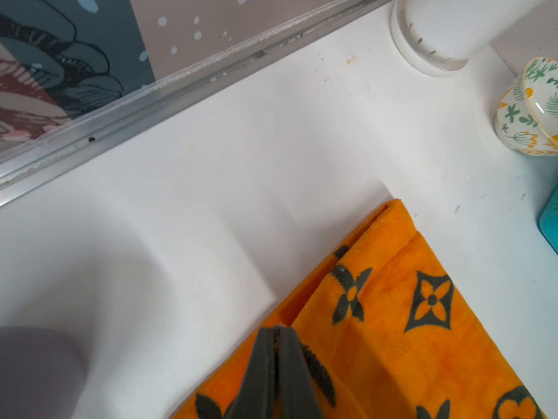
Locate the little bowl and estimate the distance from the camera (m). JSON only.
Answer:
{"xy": [548, 108], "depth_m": 0.300}

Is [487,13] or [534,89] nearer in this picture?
[487,13]

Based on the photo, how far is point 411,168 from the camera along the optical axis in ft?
0.84

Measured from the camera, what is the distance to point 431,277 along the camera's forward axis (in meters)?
0.22

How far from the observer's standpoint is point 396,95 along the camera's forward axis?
0.899 feet

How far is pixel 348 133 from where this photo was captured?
24.6cm

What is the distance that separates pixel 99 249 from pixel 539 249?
0.46m

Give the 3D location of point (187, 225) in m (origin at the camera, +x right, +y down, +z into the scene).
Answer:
(-0.075, 0.012, 0.195)

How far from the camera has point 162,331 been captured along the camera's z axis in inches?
7.00

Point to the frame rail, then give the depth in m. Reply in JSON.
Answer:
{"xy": [95, 134], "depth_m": 0.209}

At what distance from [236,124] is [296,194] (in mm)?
83

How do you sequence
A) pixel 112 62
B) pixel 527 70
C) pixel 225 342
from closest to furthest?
pixel 225 342
pixel 112 62
pixel 527 70

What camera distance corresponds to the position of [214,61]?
277 millimetres

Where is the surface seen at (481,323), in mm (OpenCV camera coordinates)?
(205, 108, 236)

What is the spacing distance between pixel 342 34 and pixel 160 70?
0.690ft

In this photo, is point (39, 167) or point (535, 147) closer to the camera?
point (39, 167)

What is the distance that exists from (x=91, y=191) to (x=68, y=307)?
8.0 centimetres

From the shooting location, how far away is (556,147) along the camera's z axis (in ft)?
0.81

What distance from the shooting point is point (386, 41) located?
290 mm
